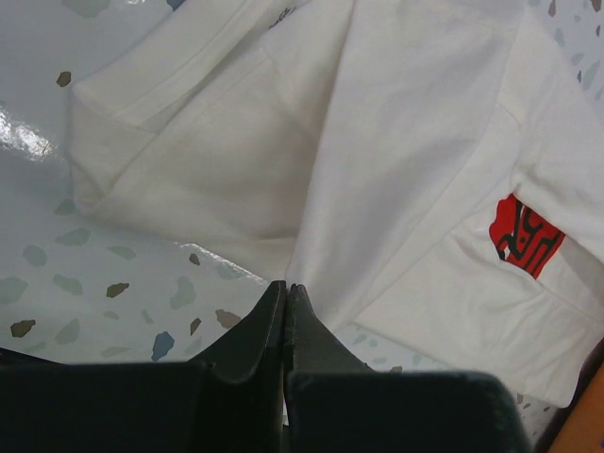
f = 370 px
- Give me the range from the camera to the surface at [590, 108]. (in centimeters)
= 29.6
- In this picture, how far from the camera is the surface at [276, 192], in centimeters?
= 23.0
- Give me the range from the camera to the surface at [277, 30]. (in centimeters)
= 19.6
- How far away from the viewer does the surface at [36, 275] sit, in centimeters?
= 18.7
